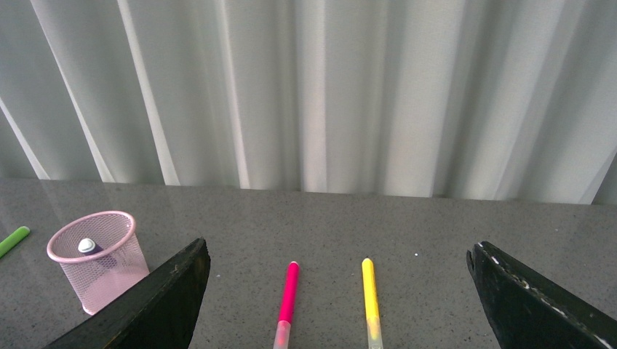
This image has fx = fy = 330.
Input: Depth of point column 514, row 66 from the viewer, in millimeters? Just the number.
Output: 495
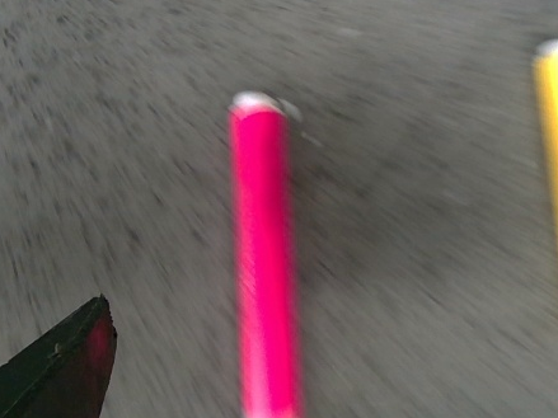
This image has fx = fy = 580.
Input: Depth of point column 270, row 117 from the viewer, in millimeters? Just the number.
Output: 170
